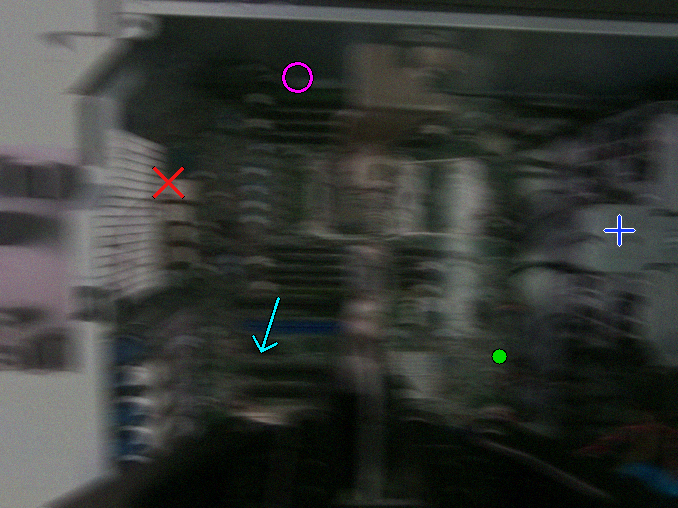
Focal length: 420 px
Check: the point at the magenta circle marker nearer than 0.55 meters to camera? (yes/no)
yes
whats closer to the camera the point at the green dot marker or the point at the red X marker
The point at the red X marker is closest.
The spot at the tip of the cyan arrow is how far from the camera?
Estimated at 0.374 meters.
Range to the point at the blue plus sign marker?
That's 0.293 meters.
